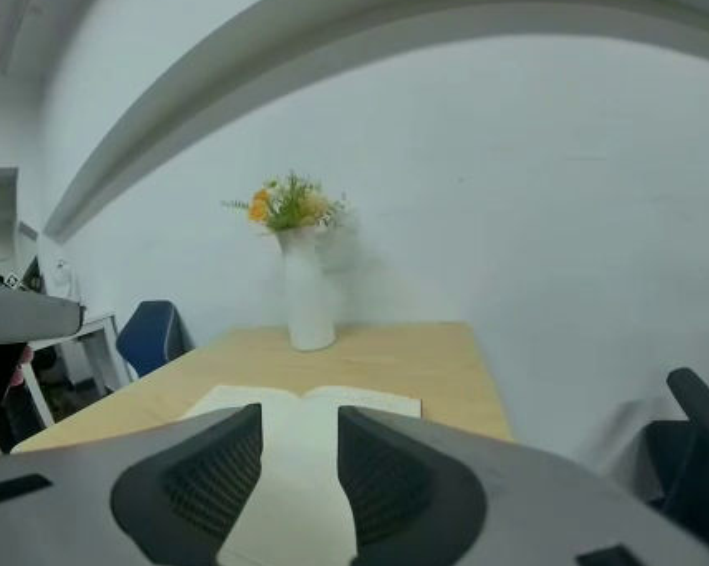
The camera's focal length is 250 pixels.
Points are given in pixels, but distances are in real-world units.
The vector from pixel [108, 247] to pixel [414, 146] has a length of 144.3cm.
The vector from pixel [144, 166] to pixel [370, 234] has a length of 92.4cm.
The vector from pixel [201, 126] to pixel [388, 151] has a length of 58.6cm.
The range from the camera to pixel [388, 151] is 49.7cm.
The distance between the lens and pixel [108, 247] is 88.4cm.
